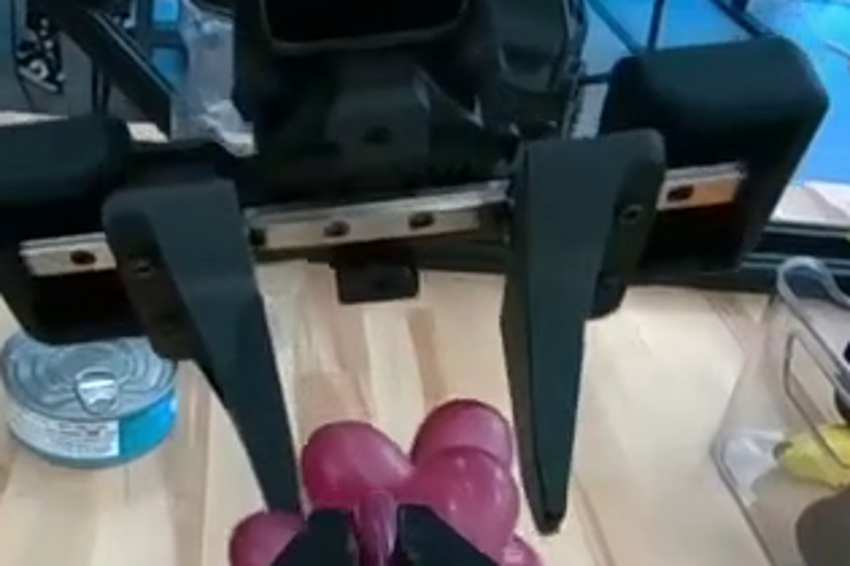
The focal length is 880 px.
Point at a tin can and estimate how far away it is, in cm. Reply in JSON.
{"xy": [87, 389], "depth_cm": 40.7}
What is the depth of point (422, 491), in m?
0.123
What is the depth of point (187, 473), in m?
0.417
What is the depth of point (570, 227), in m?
0.178
